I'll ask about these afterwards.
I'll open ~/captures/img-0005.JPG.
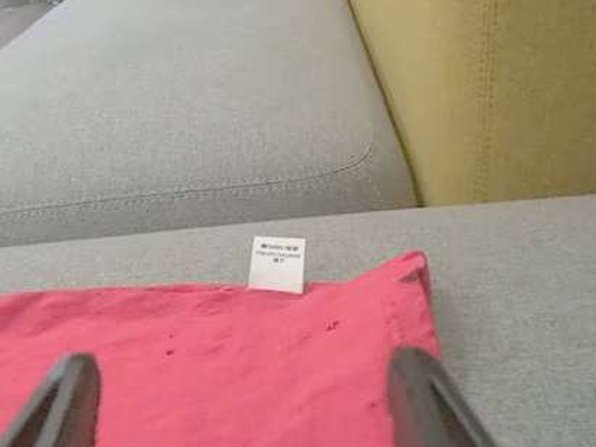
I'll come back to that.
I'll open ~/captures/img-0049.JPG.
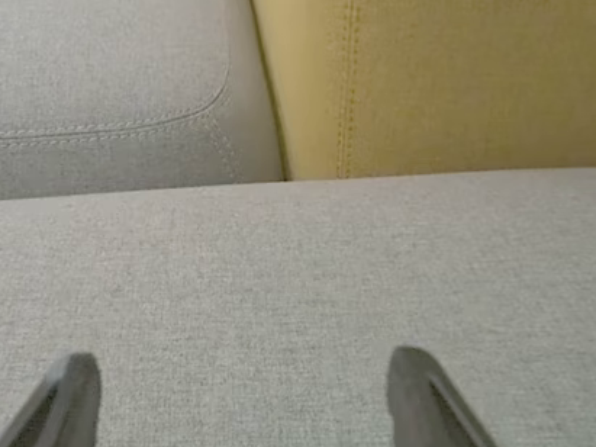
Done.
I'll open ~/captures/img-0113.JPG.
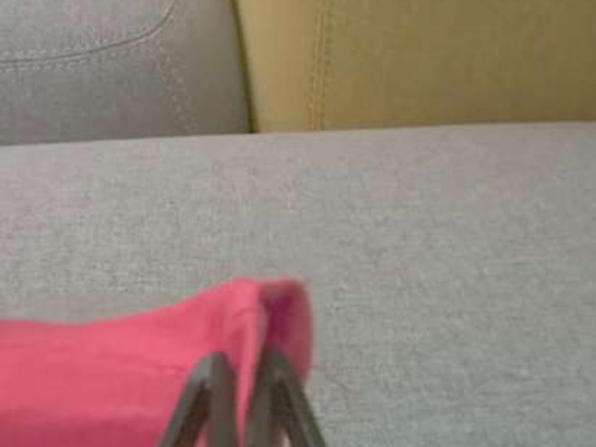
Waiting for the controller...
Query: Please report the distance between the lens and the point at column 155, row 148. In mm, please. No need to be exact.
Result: 281 mm
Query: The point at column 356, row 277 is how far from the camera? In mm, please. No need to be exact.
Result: 209 mm
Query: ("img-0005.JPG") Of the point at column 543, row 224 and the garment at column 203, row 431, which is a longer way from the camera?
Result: the point at column 543, row 224
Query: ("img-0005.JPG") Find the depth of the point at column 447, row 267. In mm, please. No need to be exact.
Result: 360 mm
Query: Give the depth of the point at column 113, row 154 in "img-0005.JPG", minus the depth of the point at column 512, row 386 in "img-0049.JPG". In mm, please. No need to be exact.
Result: 390 mm
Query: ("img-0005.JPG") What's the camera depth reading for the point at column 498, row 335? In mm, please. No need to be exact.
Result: 300 mm
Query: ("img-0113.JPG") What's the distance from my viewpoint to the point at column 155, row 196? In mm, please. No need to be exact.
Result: 239 mm
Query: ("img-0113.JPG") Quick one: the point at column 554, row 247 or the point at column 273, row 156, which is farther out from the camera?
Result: the point at column 273, row 156
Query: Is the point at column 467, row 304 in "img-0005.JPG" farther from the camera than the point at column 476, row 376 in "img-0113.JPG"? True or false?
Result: true
